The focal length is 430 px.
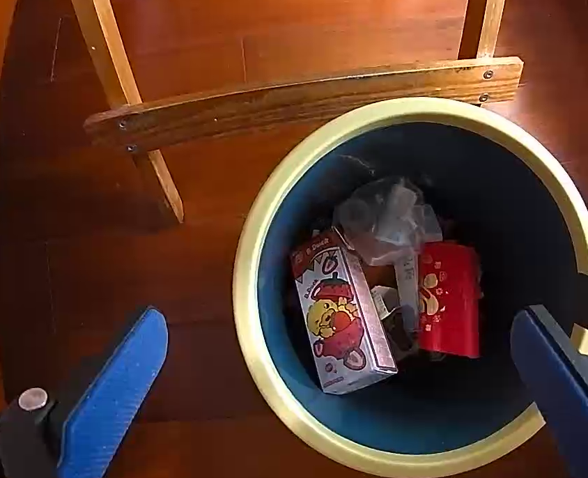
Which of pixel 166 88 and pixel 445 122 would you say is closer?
pixel 445 122

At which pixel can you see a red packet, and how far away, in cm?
[449, 302], 32.7 cm

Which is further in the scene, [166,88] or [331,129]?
[166,88]

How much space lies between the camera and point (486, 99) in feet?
1.22

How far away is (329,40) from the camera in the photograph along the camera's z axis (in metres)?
0.53

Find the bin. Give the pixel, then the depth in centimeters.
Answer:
(559,194), 24.4 centimeters

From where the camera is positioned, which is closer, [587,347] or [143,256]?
[587,347]

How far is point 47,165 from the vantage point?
501mm

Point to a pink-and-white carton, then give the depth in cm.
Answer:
(347, 319), 32.1 cm

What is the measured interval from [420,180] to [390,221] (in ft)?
0.14

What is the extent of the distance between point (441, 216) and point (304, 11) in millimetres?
354

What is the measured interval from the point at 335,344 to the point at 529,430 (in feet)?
0.51

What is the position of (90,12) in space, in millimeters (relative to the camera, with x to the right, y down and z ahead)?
(-160, -166, 267)

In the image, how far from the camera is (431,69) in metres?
0.33

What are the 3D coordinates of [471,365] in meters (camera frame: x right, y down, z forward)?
(0.152, 0.114, 0.342)

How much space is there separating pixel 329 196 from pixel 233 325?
0.21 meters

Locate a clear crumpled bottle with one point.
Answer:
[385, 218]

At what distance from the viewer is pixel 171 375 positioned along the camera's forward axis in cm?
47.2

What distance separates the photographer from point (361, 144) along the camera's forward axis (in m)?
0.28

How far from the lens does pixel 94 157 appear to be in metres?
0.50

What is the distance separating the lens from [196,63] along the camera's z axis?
1.710 ft
